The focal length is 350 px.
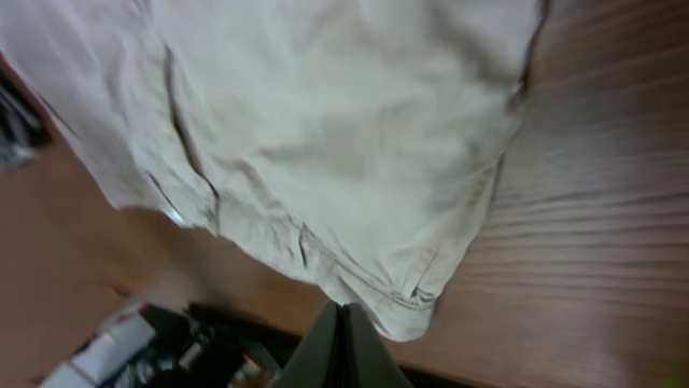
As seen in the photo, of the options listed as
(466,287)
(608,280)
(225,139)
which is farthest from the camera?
(225,139)

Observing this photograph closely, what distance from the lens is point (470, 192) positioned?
0.19m

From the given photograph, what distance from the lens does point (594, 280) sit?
7.22 inches

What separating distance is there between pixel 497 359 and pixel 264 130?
24.2 centimetres

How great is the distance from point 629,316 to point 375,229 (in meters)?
0.15

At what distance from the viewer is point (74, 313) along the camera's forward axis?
858mm

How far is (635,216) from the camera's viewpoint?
15.5cm

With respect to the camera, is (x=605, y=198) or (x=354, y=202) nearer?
(x=605, y=198)

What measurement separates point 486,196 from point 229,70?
0.17 m

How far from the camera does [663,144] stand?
0.13m

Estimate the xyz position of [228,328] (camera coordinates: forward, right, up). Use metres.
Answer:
(0.513, -0.166, -0.200)

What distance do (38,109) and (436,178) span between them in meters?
0.54

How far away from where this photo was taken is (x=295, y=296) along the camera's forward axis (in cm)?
38.3

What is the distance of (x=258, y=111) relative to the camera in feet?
0.75

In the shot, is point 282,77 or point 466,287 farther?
point 466,287

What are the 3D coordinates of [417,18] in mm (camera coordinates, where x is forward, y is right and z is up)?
(154, 34, 77)

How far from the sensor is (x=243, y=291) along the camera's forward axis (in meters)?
0.46
